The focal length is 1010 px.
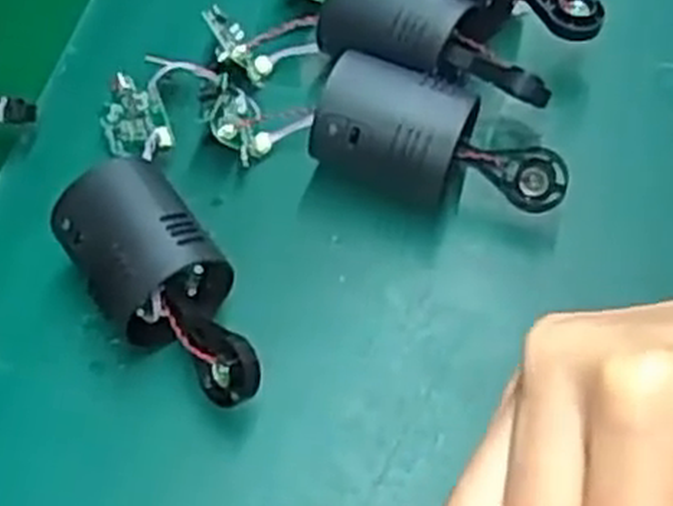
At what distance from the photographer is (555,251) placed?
48.2 cm

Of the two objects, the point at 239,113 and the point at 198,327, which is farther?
the point at 239,113

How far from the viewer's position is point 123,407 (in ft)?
1.42

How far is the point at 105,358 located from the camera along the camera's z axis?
444 mm

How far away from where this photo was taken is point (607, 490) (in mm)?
189

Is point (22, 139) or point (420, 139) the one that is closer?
point (420, 139)

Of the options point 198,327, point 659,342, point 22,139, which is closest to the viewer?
point 659,342

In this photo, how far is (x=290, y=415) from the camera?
43.0cm

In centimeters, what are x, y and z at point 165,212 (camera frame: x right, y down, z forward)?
(-7.2, -1.7, 42.0)

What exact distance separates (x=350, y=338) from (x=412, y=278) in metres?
0.04

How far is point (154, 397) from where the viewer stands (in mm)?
435

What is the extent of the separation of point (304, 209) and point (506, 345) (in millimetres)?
116

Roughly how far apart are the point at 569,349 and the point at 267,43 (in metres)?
0.35

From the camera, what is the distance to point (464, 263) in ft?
1.55

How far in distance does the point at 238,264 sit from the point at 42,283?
91mm

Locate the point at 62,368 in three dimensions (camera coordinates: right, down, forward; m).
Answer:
(-0.120, 0.050, 0.440)

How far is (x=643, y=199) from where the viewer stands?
49.2 cm

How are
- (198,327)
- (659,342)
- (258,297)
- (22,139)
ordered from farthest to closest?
(22,139)
(258,297)
(198,327)
(659,342)

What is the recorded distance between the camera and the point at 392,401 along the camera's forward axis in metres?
0.43

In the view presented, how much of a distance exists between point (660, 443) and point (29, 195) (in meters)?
0.38

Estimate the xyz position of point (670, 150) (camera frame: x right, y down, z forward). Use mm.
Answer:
(168, -51, 506)

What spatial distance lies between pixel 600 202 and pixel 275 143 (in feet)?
0.53
